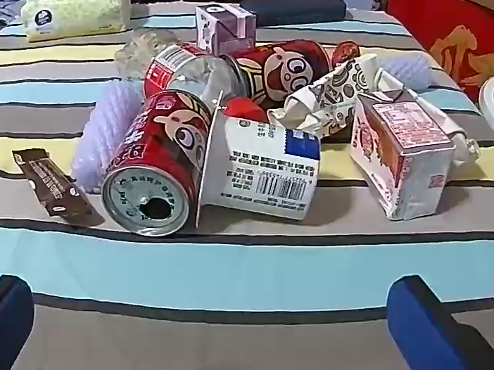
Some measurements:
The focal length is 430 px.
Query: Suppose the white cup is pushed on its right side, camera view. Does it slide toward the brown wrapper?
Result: yes
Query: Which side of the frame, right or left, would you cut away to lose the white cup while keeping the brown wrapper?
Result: right
